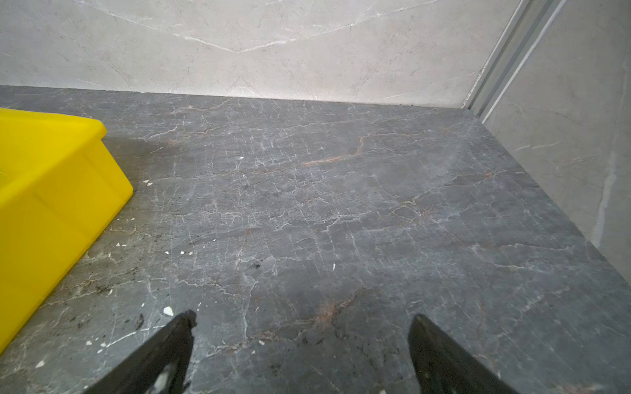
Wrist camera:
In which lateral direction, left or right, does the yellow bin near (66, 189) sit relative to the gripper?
left
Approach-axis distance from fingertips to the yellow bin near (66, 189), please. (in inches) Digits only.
3.8
